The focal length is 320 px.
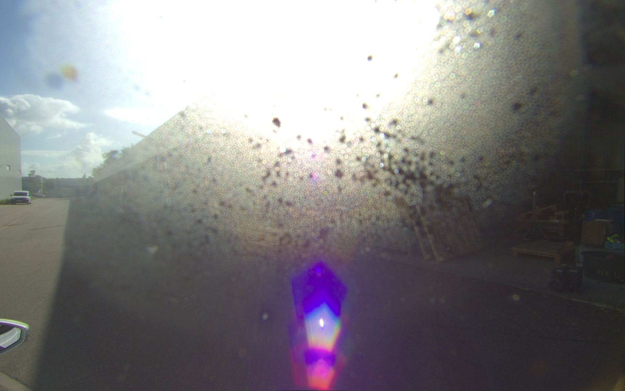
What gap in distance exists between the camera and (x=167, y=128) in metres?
20.5

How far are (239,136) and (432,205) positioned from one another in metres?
17.9

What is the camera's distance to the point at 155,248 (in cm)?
805

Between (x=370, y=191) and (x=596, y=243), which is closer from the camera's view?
(x=596, y=243)

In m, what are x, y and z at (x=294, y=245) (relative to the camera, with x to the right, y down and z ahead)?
(-0.45, 1.04, 7.89)

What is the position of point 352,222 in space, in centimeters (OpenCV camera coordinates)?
(102, 52, 824)

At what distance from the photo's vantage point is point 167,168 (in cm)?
2116

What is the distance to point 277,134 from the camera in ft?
71.3

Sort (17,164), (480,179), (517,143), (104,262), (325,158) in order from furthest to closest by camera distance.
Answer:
(17,164), (517,143), (480,179), (325,158), (104,262)

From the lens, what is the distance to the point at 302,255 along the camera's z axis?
6916 mm

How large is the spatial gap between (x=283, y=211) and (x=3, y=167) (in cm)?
6597

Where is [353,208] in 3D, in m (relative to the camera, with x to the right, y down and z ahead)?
(1.11, 0.17, 8.82)

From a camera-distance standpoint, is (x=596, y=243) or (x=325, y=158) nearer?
(x=596, y=243)

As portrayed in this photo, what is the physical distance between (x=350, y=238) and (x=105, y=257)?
18.3 feet

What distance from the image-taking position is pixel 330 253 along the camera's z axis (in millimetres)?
7001

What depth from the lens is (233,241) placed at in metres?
8.97

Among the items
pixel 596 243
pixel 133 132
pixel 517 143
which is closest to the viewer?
pixel 596 243

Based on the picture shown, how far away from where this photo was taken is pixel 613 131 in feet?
46.7

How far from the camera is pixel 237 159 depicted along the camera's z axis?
35524 mm

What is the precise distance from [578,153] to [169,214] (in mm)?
21770

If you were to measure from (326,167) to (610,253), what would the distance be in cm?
729

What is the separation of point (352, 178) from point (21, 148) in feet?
317

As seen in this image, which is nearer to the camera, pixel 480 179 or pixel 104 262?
pixel 104 262
